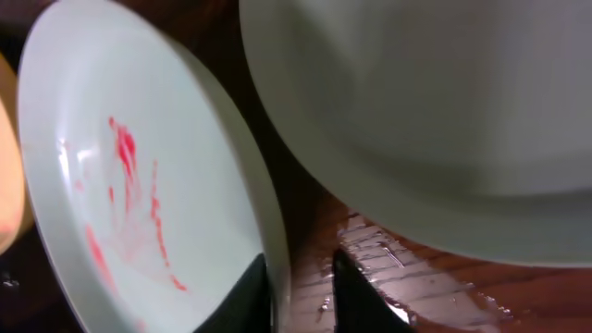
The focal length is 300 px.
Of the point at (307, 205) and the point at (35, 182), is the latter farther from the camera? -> yep
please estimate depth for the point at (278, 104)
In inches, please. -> Along the camera's viewing axis, the point at (278, 104) is 4.7 in out.
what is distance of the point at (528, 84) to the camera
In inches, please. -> From the viewpoint of this photo, the point at (528, 84) is 3.8 in away.
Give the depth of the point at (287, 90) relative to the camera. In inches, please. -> The depth at the point at (287, 90) is 4.8 in.
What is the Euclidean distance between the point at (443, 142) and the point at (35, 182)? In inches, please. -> The Euclidean distance from the point at (443, 142) to the point at (35, 182) measures 8.4 in.
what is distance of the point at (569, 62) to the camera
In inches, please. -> From where the picture was taken, the point at (569, 62) is about 3.6 in away.
